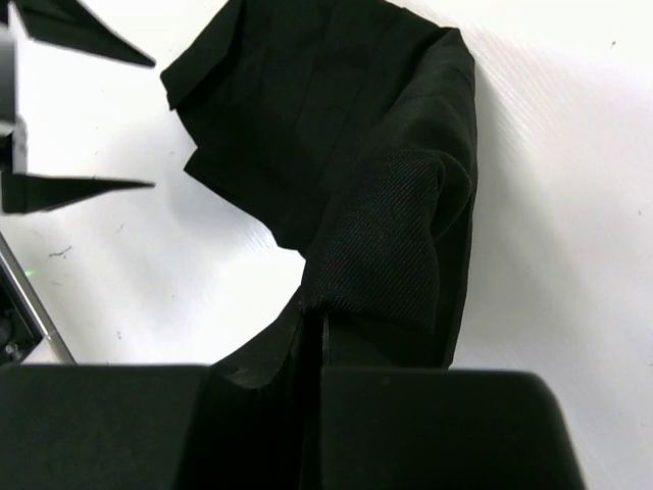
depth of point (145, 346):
42.9cm
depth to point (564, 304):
28.5cm
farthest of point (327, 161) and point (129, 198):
point (129, 198)
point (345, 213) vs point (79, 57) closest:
point (345, 213)
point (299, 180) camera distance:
33.5cm
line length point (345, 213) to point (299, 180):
21.2cm
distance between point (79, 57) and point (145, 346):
31.8cm
